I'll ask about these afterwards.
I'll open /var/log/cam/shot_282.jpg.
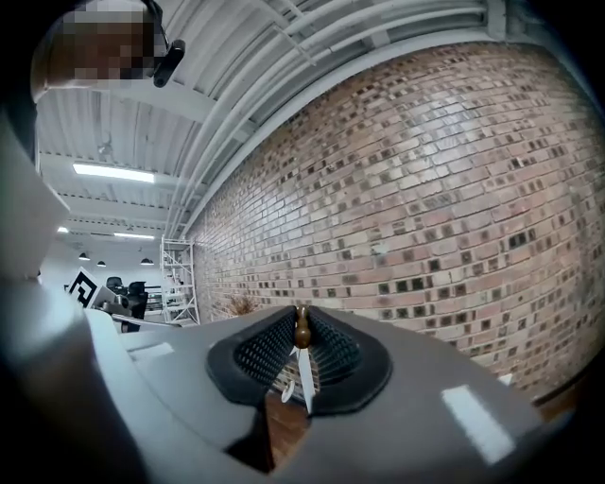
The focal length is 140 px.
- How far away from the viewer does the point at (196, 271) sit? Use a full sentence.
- The point at (196, 271) lies at roughly 233.4 cm from the camera.
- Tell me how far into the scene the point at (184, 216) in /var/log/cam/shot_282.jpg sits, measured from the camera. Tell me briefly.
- The point at (184, 216) in /var/log/cam/shot_282.jpg sits 314.2 cm from the camera.
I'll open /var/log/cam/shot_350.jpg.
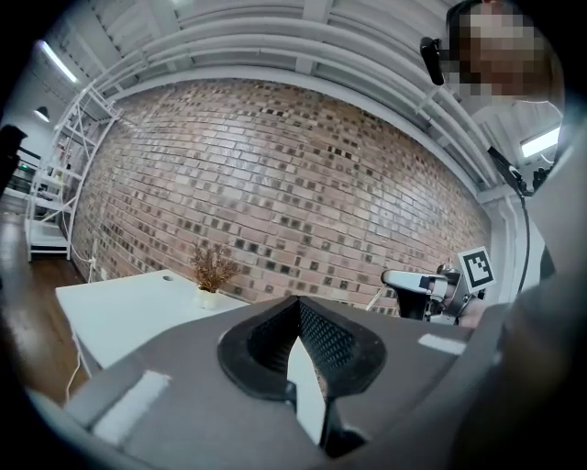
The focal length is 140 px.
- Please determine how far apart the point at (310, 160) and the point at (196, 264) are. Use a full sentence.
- distance from the point at (310, 160) to the point at (196, 264) is roughly 79.2 cm
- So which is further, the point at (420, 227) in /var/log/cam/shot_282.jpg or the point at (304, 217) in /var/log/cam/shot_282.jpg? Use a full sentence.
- Comparing the point at (420, 227) in /var/log/cam/shot_282.jpg with the point at (304, 217) in /var/log/cam/shot_282.jpg, the object at greater depth is the point at (304, 217) in /var/log/cam/shot_282.jpg.
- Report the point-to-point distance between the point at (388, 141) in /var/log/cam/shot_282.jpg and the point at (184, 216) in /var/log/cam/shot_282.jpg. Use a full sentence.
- distance from the point at (388, 141) in /var/log/cam/shot_282.jpg to the point at (184, 216) in /var/log/cam/shot_282.jpg is roughly 438.5 cm
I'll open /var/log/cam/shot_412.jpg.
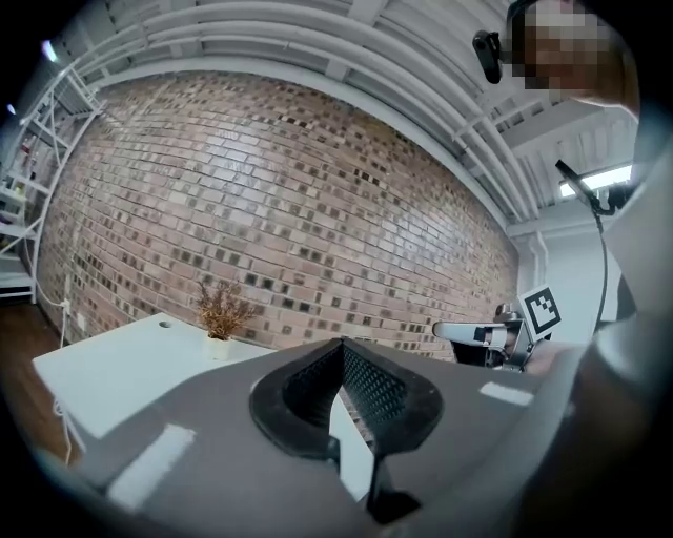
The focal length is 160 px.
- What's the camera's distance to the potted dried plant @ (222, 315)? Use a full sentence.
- The z-distance from the camera to the potted dried plant @ (222, 315) is 41.2 cm.
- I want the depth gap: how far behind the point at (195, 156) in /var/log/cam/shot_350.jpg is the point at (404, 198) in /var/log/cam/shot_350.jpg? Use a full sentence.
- How much farther the point at (404, 198) in /var/log/cam/shot_350.jpg is than the point at (195, 156) in /var/log/cam/shot_350.jpg from the camera: 12.6 cm.
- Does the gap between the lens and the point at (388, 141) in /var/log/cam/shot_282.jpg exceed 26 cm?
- Yes
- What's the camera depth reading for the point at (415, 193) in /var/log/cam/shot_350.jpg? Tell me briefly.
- The depth of the point at (415, 193) in /var/log/cam/shot_350.jpg is 84.6 cm.
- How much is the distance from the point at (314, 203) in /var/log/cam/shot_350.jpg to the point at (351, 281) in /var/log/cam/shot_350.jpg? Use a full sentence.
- Measured point to point, the point at (314, 203) in /var/log/cam/shot_350.jpg and the point at (351, 281) in /var/log/cam/shot_350.jpg are 48.9 cm apart.
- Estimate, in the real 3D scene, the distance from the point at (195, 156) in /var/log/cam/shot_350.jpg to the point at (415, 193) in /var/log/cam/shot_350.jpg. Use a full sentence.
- As the crow flies, the point at (195, 156) in /var/log/cam/shot_350.jpg to the point at (415, 193) in /var/log/cam/shot_350.jpg is 156.2 cm.
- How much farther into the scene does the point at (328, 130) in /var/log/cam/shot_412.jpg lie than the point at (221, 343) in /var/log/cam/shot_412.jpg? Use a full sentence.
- The additional distance from the camera to the point at (328, 130) in /var/log/cam/shot_412.jpg, beyond the point at (221, 343) in /var/log/cam/shot_412.jpg, is 36.5 cm.
